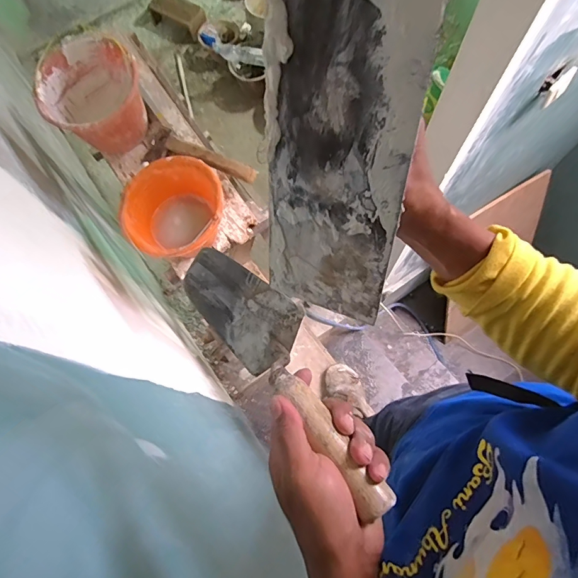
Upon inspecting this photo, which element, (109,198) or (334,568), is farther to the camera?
(109,198)

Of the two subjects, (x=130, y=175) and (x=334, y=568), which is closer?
(x=334, y=568)

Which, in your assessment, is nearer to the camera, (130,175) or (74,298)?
(74,298)

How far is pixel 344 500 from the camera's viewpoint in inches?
11.99

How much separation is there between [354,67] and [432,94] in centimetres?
219.9

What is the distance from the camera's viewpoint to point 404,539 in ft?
1.14

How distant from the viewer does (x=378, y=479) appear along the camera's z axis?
1.030 ft

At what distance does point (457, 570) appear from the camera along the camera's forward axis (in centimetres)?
28.1

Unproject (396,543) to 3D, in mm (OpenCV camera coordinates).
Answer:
(91, 216, 351)

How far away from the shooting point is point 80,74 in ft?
3.79

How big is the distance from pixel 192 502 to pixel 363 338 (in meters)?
1.78

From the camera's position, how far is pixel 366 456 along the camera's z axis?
0.32 metres

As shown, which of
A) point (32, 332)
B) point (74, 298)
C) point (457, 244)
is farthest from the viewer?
point (74, 298)

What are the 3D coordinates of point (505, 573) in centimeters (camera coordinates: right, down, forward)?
(12.9, 17.0, 24.6)

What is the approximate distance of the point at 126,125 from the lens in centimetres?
108.2

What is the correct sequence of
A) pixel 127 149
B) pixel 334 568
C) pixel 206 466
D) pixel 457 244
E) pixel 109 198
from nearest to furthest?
pixel 334 568, pixel 457 244, pixel 206 466, pixel 127 149, pixel 109 198

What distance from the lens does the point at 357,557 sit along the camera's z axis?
0.984ft

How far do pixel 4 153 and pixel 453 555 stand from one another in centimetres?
113.2

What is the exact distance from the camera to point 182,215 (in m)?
1.11

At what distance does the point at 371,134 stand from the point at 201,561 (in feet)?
2.00

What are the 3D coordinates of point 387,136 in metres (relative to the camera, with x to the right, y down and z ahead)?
(0.064, -0.100, 0.271)

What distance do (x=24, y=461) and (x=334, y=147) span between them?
36.9 centimetres

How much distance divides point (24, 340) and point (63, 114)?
88.1 centimetres
